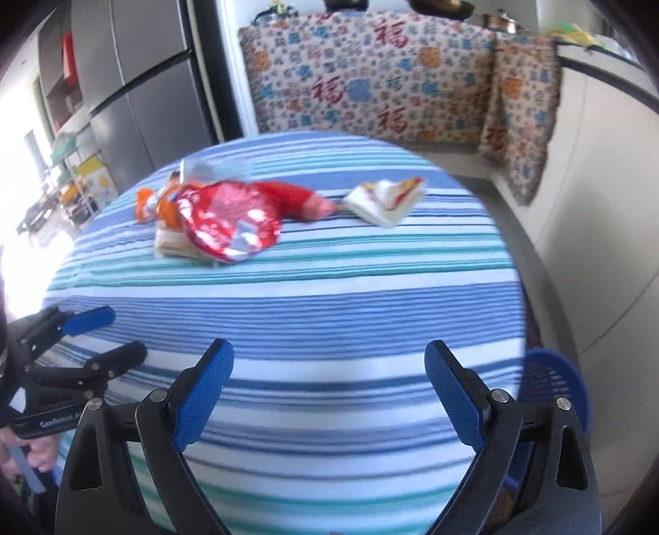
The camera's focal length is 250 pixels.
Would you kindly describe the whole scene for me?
A round table with a striped cloth stands in a room, with a small pile of wrappers and other colourful items towards its far side. Dark gripper jaws with blue pads reach in from the bottom, and another similar gripper is at the left. Behind the table are a grey fridge and a patterned cloth draped over a surface.
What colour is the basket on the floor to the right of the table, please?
Blue.
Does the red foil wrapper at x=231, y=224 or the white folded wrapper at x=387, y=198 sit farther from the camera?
That's the white folded wrapper.
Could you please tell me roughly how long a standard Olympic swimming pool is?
50 metres.
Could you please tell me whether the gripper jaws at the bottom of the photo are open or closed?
They are open.
